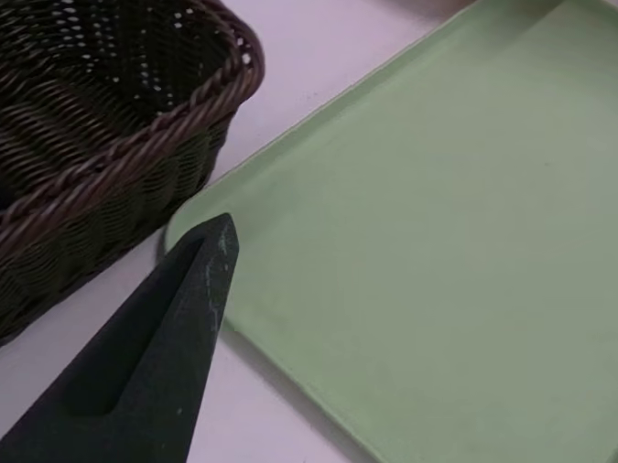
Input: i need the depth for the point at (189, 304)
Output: Relative to the camera, the point at (189, 304) sits at a depth of 0.101 metres.
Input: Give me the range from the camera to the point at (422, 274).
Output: Seen from the camera, the point at (422, 274) lies at a depth of 0.332 metres.
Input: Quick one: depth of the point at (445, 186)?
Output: Seen from the camera, the point at (445, 186) lies at a depth of 0.367 metres.
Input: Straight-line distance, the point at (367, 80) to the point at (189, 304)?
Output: Going straight from the point at (367, 80) to the point at (189, 304) covers 0.337 metres.
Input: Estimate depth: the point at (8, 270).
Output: The point at (8, 270) lies at roughly 0.273 metres from the camera.
